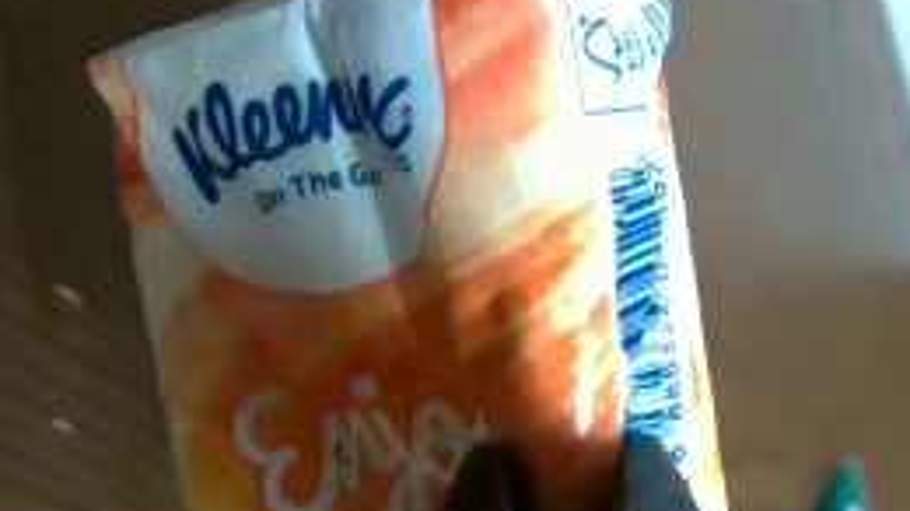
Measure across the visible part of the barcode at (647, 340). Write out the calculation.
Real size ≈ 2.2 cm
Endpoints: (636, 166), (654, 435)
Apparent size = √((654 − 636)² + (435 − 166)²) = 270 px
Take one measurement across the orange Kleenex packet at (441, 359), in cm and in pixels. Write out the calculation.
Real size ≈ 5.0 cm
Endpoints: (169, 413), (695, 310)
Apparent size = √((695 − 169)² + (413 − 310)²) = 536 px
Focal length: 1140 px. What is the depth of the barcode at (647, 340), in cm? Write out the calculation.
Distance = focal length × real size ÷ apparent size = 1140 × 2.2 ÷ 270 = 9.3 cm
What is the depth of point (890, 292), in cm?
65.8
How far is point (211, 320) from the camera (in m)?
0.103
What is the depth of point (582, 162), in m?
0.087
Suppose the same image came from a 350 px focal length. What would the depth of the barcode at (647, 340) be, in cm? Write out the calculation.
Distance = focal length × real size ÷ apparent size = 350 × 2.2 ÷ 270 = 2.9 cm
